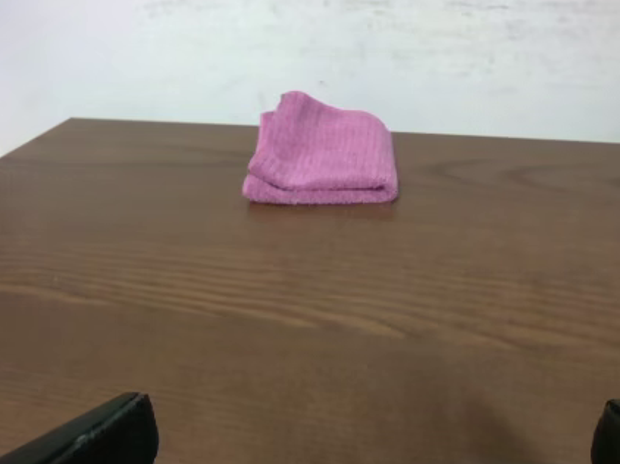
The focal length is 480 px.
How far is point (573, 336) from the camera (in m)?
0.324
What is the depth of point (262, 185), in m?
0.463
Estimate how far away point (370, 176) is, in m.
0.458
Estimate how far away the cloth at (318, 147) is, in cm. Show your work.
True size ≈ 13.5 cm
Edges: (257, 147), (391, 147)
Apparent size = 391 − 257 = 134 px
Depth = focal length × true size / apparent size = 480 × 13.5 / 134 = 48.4 cm
